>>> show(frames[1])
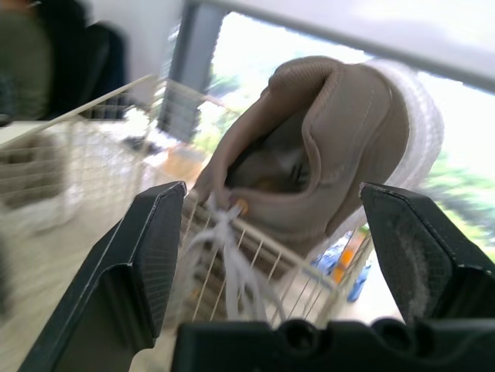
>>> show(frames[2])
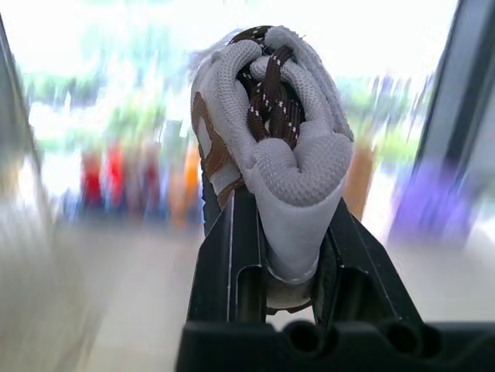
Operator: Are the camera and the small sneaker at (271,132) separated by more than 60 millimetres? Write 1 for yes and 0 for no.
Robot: 1
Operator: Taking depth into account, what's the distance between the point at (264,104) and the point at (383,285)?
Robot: approximately 53 millimetres
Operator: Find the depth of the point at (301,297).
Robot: approximately 74 millimetres
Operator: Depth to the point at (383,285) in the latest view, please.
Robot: approximately 59 millimetres
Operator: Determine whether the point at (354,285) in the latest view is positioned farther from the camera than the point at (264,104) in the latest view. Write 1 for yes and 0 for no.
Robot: 0
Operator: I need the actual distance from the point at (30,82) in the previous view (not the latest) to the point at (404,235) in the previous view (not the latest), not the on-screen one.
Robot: approximately 1051 millimetres
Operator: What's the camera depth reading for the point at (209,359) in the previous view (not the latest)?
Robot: approximately 46 millimetres
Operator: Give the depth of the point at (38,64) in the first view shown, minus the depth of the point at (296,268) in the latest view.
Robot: 778 millimetres
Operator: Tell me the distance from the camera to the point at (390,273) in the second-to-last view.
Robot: approximately 82 millimetres
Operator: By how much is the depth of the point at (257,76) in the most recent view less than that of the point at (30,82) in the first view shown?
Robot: 756 millimetres
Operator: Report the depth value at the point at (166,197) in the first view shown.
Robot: approximately 83 millimetres
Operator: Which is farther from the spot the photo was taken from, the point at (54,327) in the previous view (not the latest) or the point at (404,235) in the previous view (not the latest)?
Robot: the point at (404,235) in the previous view (not the latest)
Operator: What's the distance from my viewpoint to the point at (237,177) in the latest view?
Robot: approximately 84 millimetres
